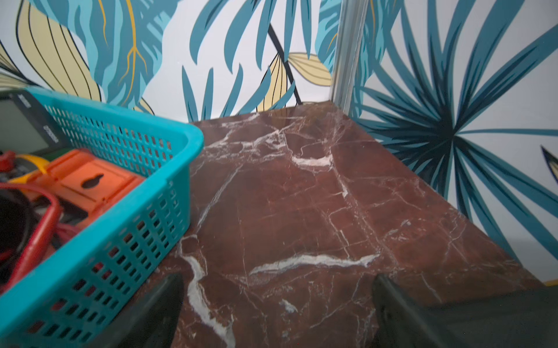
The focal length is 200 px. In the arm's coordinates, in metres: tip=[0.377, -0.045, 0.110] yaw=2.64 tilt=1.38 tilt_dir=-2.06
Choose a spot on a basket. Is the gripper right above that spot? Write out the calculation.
Basket: pixel (59, 307)
Spot straight below the gripper: (279, 343)
Offset right in the image ≈ -0.130 m
Offset up in the image ≈ 0.000 m
Image right, in the arm's axes = (cos(yaw), sin(yaw)) = (cos(2.64), sin(2.64)) = (-0.877, 0.481)
Image up, in the arm's axes = (-sin(yaw), cos(yaw)) = (-0.481, -0.877)
Move = offset right × image right + offset up × image up = -0.130 × (-0.877, 0.481) + 0.000 × (-0.481, -0.877) = (0.114, -0.063) m
Target = tip + move = (0.377, -0.045) + (0.114, -0.063) = (0.491, -0.108) m
Length of the move = √(0.114² + (-0.063)²) = 0.130 m
Lined up (within 0.02 m)? 0.130 ≥ 0.02, so no
